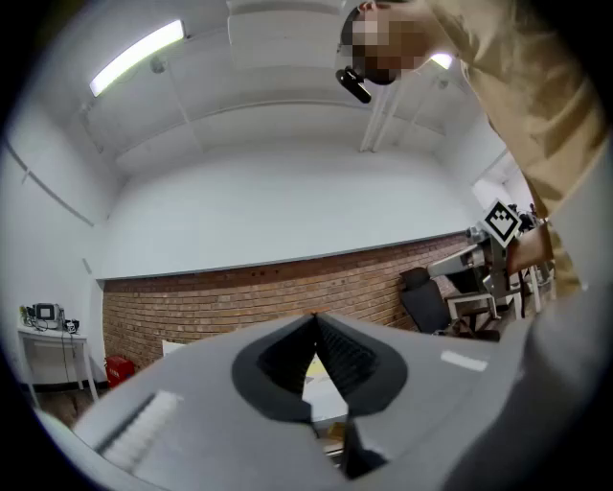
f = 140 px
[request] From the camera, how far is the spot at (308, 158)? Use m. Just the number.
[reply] 1.528
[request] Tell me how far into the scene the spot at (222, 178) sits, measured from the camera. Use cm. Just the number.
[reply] 132.5
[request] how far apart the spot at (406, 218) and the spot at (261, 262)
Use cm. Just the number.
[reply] 145.5
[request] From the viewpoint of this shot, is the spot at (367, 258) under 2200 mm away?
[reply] Yes.
